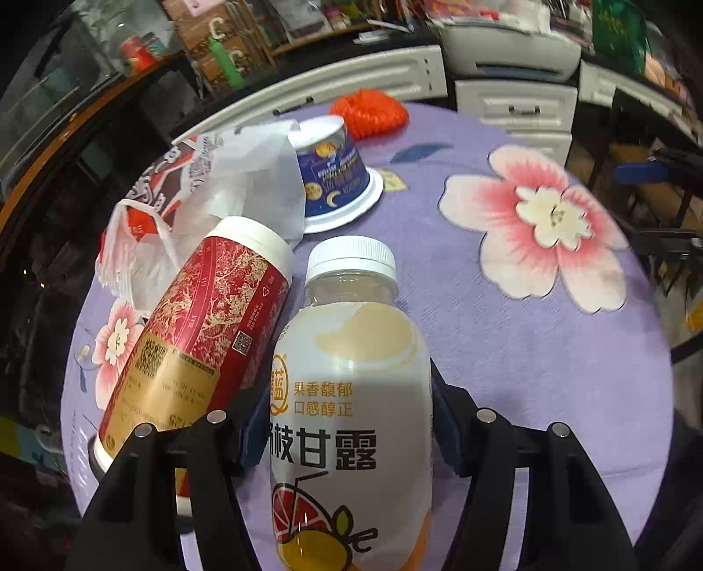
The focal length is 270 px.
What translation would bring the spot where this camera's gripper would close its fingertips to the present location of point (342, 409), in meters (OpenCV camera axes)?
(-0.003, -0.002, -0.058)

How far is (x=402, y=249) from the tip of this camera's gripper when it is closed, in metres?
0.085

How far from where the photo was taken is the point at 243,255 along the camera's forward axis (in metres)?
0.132

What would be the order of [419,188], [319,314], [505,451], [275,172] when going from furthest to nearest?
[419,188]
[275,172]
[319,314]
[505,451]

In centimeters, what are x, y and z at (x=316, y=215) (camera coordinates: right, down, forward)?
(-2.5, -5.6, 18.6)

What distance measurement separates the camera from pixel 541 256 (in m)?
0.143

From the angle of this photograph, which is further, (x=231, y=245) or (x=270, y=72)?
(x=270, y=72)

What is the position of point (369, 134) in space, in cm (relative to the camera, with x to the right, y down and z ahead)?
(1.7, -15.8, 23.2)

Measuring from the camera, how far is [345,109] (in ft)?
0.706

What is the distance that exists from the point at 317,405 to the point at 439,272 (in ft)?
0.381

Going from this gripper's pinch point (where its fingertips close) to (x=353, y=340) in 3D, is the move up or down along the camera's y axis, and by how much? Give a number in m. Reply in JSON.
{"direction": "up", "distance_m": 0.021}

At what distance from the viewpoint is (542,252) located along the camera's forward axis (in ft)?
0.472

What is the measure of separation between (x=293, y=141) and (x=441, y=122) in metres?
0.183

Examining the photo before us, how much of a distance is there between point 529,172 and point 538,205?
0.041 meters

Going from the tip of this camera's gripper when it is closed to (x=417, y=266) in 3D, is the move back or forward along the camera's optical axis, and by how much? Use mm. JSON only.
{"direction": "forward", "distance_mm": 35}

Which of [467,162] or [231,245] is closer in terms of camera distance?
[231,245]

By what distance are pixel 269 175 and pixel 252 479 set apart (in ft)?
0.615

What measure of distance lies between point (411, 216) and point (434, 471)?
16.3cm

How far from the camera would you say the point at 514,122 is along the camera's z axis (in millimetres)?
568

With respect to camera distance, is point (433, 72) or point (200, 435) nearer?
point (200, 435)

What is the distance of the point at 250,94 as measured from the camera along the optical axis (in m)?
0.519

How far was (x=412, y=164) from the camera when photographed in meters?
0.211

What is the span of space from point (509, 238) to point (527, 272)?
0.089 feet

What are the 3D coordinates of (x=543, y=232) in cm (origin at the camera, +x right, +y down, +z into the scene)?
(13.3, -4.4, 15.0)

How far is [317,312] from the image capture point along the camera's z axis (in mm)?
91

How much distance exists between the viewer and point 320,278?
4.16 inches

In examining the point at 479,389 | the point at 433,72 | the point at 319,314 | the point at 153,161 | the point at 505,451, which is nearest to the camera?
the point at 505,451
